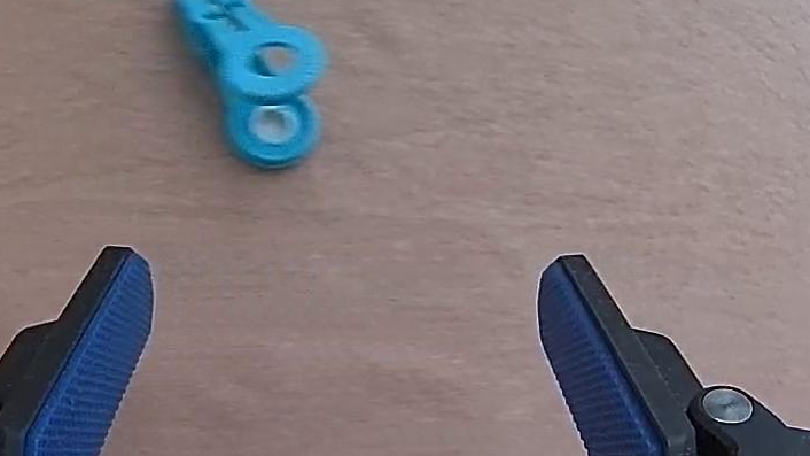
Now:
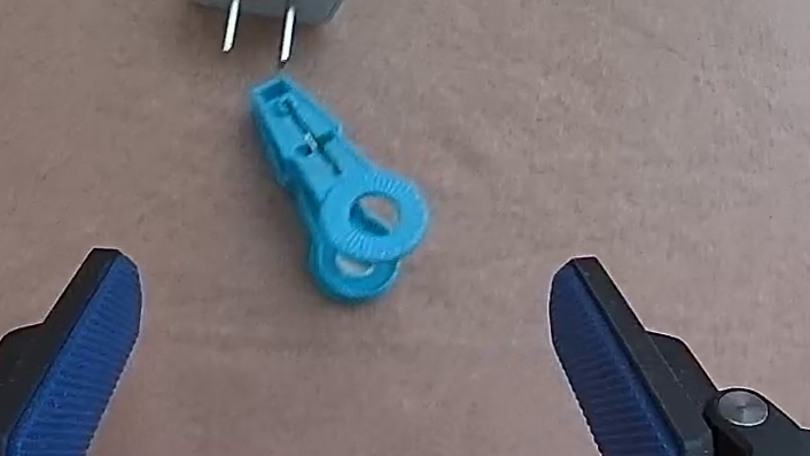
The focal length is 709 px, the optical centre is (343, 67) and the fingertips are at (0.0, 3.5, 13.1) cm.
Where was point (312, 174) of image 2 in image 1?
[220, 35]
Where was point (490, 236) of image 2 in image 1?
[406, 109]
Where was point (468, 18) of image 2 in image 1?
out of view
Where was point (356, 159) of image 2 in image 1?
[262, 21]
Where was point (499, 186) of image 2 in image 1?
[413, 64]
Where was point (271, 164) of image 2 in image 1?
[187, 41]
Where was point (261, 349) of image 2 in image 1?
[182, 217]
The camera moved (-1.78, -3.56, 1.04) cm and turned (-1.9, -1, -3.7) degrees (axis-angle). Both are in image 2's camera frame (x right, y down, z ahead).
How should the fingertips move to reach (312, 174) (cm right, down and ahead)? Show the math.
Same point in image 1: (220, 35)
Lens distortion: small
Corrected for the turn = (220, 35) rotated by (1.9, 1, 3.7) degrees = (236, 4)
Disparity in y = 4 - 174 = -170 px
Pixels from centre = 4 - 67 = -63 px
Depth = (focal length * move down - pixels from centre * move ahead) / disparity = (709 * (-3.56) - (-63) * 1.04) / (-170) = (-2524.04 - (-65.52)) / (-170) = -2458.52 / (-170) = 14.5 cm
Right of the camera = (x - centre x) * depth / focal length = (312 - 343) * 14.5 / 709 = -0.6 cm
Down from the camera = (y - centre y) * depth / focal length = (174 - 67) * 14.5 / 709 = 2.2 cm
Offset = (right, down, depth) - fingertips = (-0.6, 2.2, 14.5) - (0.0, 3.5, 13.1) = (-0.6, -1.3, 1.4) cm
Is that point where the fingertips would close? no
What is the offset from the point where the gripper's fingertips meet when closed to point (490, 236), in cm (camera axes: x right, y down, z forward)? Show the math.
Same point in image 1: (406, 109)
Lens distortion: small
Corrected for the turn = (406, 109) rotated by (1.9, 1, 3.7) degrees = (416, 90)
Disparity in y = 90 - 236 = -146 px
Pixels from centre = 90 - 67 = 23 px
Depth = (focal length * move down - pixels from centre * move ahead) / disparity = (709 * (-3.56) - 23 * 1.04) / (-146) = (-2524.04 - 23.92) / (-146) = -2547.96 / (-146) = 17.5 cm
Right of the camera ~ 3.7 cm
Down from the camera ~ 4.3 cm
Offset = (right, down, depth) - fingertips = (3.7, 4.3, 17.5) - (0.0, 3.5, 13.1) = (3.7, 0.8, 4.4) cm
Is that point where the fingertips would close? no
